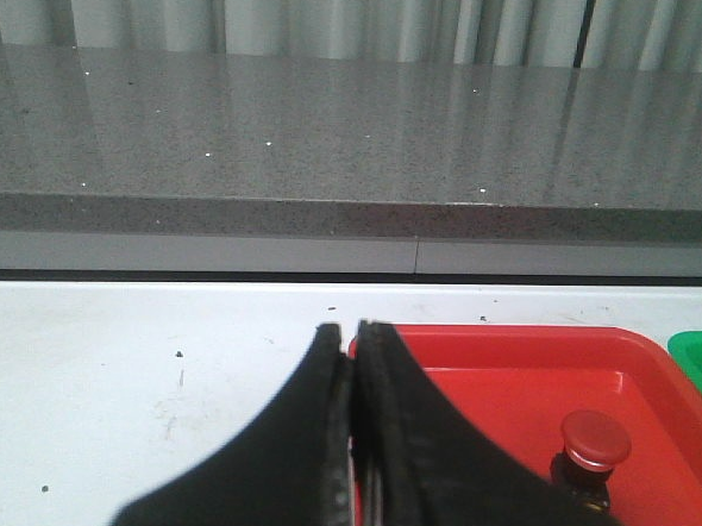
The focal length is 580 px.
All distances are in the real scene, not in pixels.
Input: Kindly provide the distance between point column 346, row 141 and point column 11, row 437.
Output: 46 centimetres
Input: Estimate the distance from the camera to point column 450, row 219.
Output: 57 centimetres
Input: Give me the depth of point column 399, row 56.
Output: 112 centimetres
Input: For this image, is the camera closer to point column 346, row 141 or not, when compared with point column 11, row 437?
Output: no
